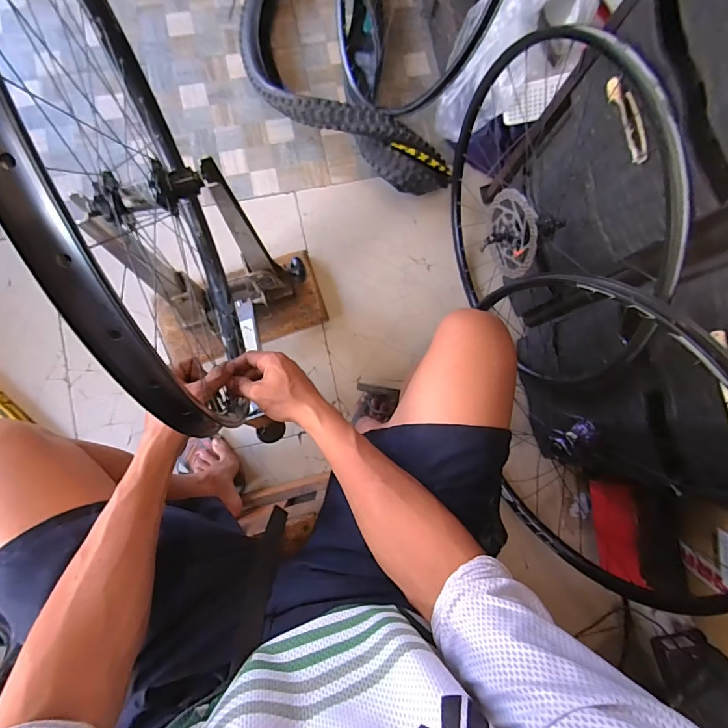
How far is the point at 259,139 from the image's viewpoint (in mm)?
1075

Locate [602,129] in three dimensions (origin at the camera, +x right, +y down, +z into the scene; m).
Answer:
(0.344, -0.337, 0.602)

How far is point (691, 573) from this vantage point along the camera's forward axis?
746mm

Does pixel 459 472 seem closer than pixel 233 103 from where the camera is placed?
Yes

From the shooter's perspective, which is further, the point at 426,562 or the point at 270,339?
the point at 270,339

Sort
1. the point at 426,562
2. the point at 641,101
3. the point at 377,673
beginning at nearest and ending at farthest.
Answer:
the point at 377,673
the point at 426,562
the point at 641,101

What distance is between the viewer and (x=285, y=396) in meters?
0.485

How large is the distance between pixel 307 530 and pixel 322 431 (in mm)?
194

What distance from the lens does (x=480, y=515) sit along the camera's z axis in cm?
46.5

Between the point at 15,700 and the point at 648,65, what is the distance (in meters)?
0.860

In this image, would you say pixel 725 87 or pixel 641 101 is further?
pixel 641 101

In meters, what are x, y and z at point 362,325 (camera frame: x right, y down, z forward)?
(-0.004, -0.096, 1.042)

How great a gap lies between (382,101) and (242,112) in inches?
15.05

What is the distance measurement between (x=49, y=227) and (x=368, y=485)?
1.094ft

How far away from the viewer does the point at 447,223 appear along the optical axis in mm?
1078

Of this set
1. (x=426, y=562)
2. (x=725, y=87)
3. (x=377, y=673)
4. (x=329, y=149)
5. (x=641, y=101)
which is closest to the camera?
(x=377, y=673)

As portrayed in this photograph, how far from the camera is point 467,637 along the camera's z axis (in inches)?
12.24

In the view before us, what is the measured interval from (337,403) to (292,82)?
852mm

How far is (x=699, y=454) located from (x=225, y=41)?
4.490 feet

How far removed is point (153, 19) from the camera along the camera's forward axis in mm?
1074

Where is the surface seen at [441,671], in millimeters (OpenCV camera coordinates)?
(52, 205, 279)

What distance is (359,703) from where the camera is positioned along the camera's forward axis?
0.289 metres

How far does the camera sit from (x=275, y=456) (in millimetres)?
996
